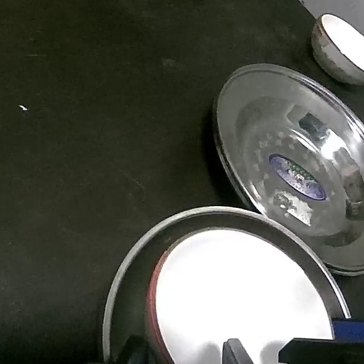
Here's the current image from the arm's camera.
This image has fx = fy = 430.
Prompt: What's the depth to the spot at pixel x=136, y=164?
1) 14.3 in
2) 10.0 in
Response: 2

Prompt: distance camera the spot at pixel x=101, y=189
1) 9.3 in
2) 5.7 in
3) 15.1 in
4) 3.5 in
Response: 1

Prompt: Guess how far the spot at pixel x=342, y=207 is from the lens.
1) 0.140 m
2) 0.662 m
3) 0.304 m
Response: 3

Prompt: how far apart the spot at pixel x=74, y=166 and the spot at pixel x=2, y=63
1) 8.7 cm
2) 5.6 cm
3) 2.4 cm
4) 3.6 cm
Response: 1

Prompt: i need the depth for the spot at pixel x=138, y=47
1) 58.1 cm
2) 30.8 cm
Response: 2

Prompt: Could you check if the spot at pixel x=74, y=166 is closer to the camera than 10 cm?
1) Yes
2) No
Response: 2

